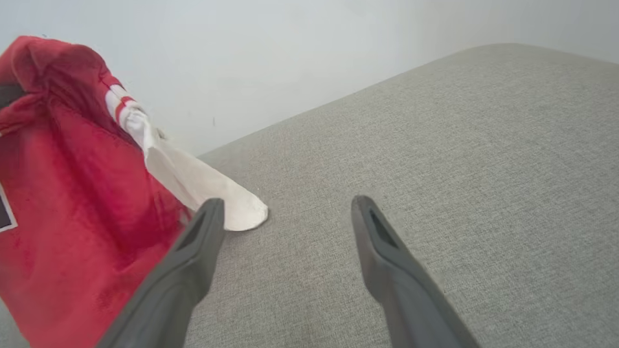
How far is the spot at pixel (x=390, y=151) away from the spot at pixel (x=139, y=327)? Report lengths in mm. No need to be exact. -> Around 255 mm, point to point.
How much is the distance from the spot at pixel (x=145, y=20) to the spot at pixel (x=317, y=207)? Report lengths in mm. No need to be exact. -> Straight line: 510 mm.
What's farther from the viewpoint: the spot at pixel (x=317, y=207) or the spot at pixel (x=522, y=323)? -> The spot at pixel (x=317, y=207) lies farther out.
